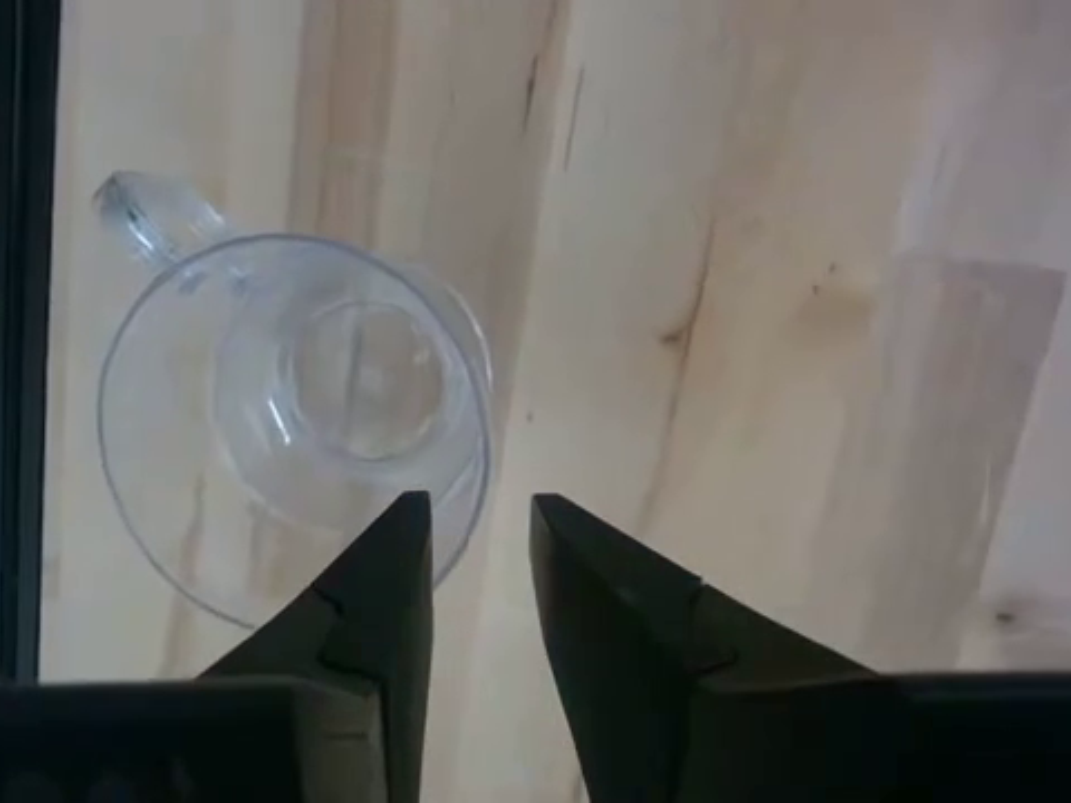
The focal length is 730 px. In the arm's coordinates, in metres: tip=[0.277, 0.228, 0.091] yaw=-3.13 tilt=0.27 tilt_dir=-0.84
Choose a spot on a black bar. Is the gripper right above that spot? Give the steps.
Black bar: pixel (21, 335)
Spot straight below the gripper: (532, 412)
Offset right in the image ≈ -0.153 m
Offset up in the image ≈ 0.020 m
Image right, in the arm's axes = (cos(yaw), sin(yaw)) = (cos(-3.13), sin(-3.13)) = (-1.000, -0.012)
Image up, in the arm's axes = (-sin(yaw), cos(yaw)) = (0.012, -1.000)
Move = offset right × image right + offset up × image up = -0.153 × (-1.000, -0.012) + 0.020 × (0.012, -1.000) = (0.153, -0.018) m
Target = tip + move = (0.277, 0.228) + (0.153, -0.018) = (0.430, 0.210) m
Length of the move = √(0.153² + (-0.018)²) = 0.154 m
Lined up (within 0.02 m)? 0.154 ≥ 0.02, so no
